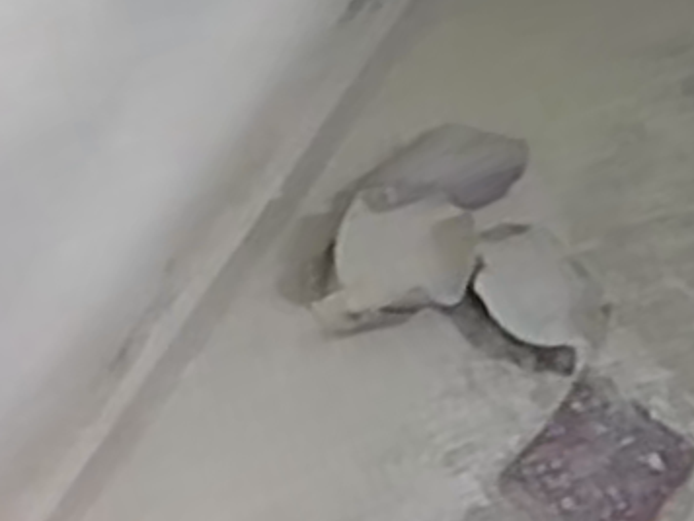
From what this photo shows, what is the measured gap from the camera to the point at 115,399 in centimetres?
73.4

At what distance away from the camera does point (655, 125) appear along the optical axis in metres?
0.927

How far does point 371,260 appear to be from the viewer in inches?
32.98

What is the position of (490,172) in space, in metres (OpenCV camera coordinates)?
(0.087, -0.055, 0.873)

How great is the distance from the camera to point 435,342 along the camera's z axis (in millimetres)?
849

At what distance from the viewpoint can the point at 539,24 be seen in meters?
0.944

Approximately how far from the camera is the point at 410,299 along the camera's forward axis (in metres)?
0.831

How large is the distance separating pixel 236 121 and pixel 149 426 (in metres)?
0.196

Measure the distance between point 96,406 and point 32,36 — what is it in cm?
29.8

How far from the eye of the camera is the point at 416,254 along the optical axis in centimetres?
84.5

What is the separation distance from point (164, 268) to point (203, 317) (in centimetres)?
10.7

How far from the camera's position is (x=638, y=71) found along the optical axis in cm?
93.1

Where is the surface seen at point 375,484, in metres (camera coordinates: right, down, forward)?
(0.015, 0.130, 0.807)

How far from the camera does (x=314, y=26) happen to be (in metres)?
0.767

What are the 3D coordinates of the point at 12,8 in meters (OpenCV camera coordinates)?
(-0.106, -0.080, 0.425)
